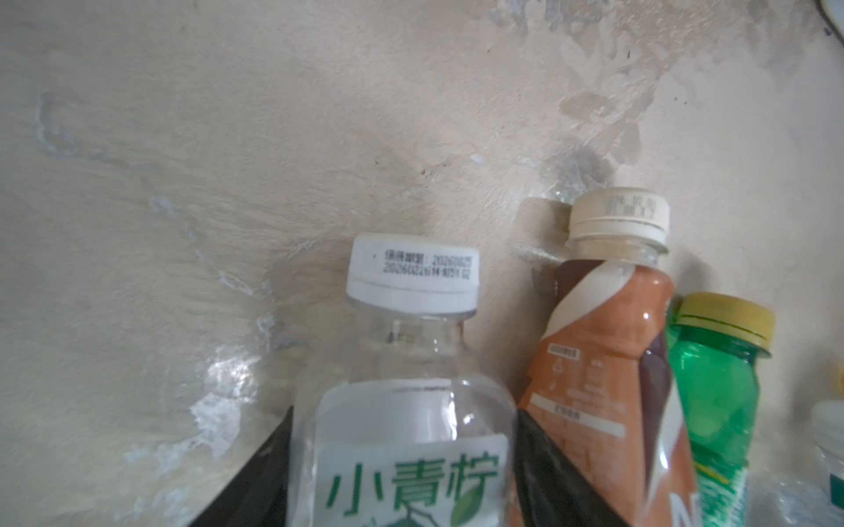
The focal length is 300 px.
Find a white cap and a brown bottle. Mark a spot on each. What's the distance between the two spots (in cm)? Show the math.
White cap: at (616, 211), depth ≈ 10.9 cm
Brown bottle: at (602, 398), depth ≈ 8.7 cm
Gap across the image ≈ 5.8 cm
Depth gap = 10.9 − 8.7 = 2.2 cm
Total distance = √(gap across the image² + depth gap²) = √(5.8² + 2.2²) = 6.2 cm
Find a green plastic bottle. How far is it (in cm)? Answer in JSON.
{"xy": [725, 326], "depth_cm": 12.7}
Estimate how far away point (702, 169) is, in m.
0.151
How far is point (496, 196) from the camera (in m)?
0.124
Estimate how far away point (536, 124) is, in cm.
12.6
